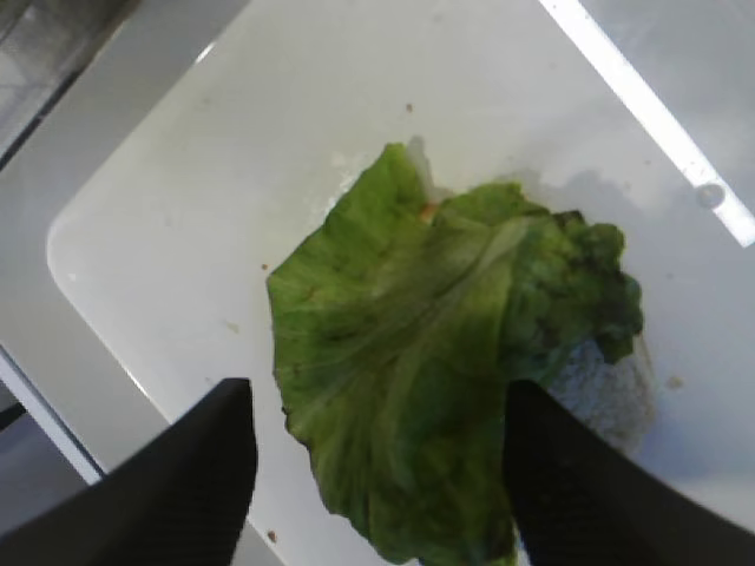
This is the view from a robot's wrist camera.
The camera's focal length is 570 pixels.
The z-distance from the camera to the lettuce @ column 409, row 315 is 14 centimetres.
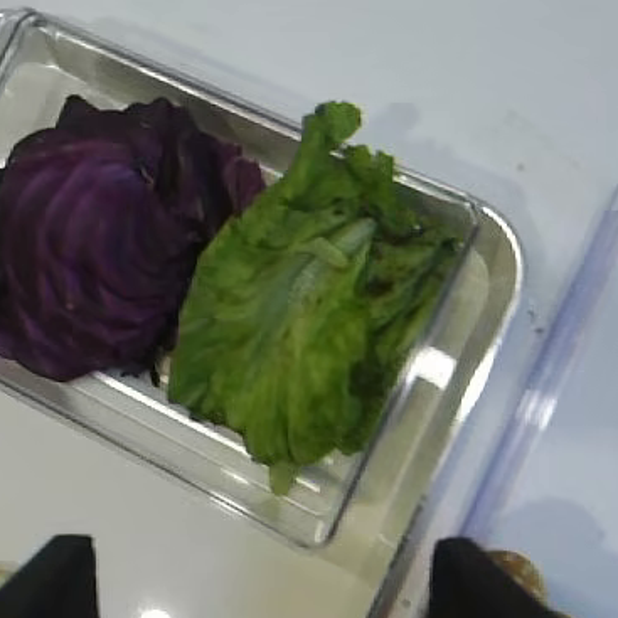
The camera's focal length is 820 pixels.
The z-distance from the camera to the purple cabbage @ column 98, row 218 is 31 centimetres.
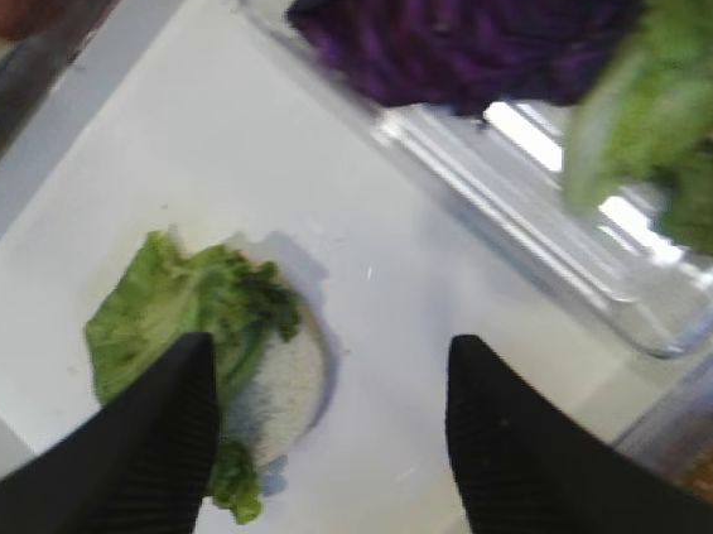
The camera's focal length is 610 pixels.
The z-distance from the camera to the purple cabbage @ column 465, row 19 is 20 centimetres.
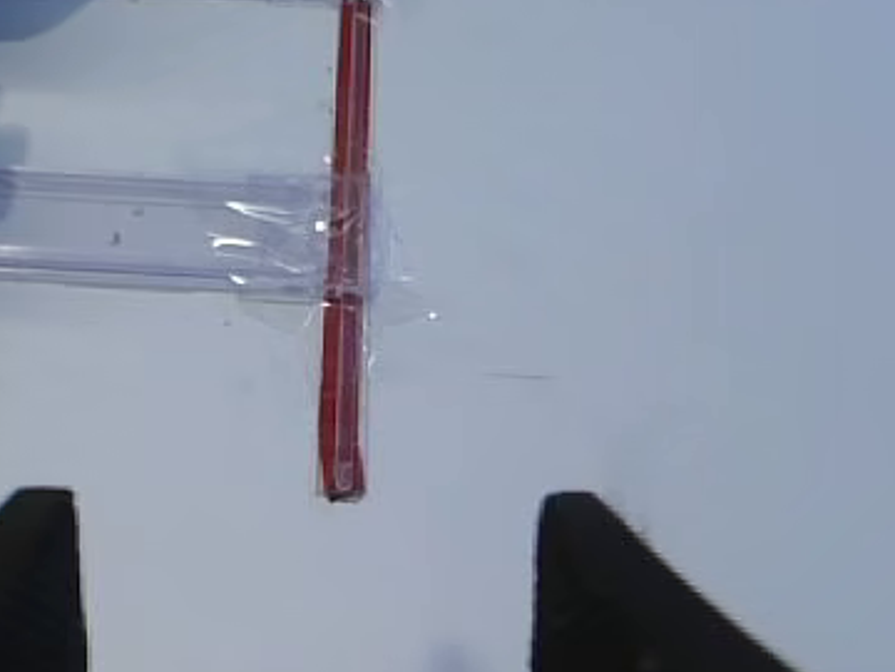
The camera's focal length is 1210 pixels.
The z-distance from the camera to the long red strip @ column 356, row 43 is 39 centimetres.
